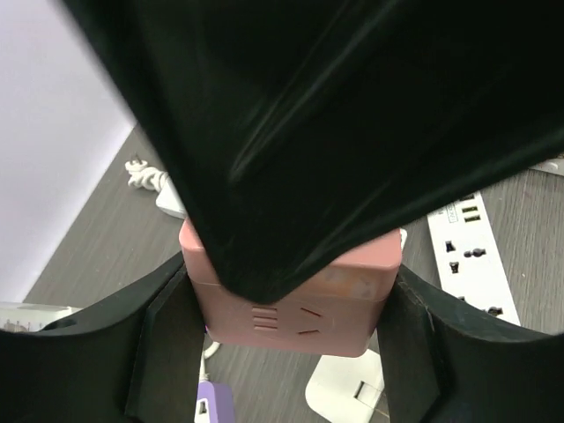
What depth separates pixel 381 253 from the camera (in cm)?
9.4

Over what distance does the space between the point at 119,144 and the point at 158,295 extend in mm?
627

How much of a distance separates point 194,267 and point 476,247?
27.4 cm

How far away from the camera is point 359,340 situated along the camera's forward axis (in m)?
0.127

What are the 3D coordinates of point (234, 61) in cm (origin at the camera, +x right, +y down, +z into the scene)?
(-0.6, -1.9, 4.9)

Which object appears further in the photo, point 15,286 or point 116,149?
point 116,149

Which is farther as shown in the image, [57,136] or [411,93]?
[57,136]

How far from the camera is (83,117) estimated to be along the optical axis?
61.4 cm

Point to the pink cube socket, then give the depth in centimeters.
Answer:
(290, 317), 12.0 centimeters

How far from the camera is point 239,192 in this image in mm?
63

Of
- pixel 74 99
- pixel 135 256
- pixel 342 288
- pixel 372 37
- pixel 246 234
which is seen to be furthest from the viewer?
pixel 74 99

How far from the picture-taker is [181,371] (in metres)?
0.106

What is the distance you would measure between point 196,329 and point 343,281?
0.051 metres

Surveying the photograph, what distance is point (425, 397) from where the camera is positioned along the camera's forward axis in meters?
0.087

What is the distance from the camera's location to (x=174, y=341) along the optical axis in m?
0.099

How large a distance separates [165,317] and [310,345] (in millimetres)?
61

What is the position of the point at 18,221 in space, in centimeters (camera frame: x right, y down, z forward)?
(-37.2, 1.4, 55.6)

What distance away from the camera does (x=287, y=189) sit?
2.44 inches
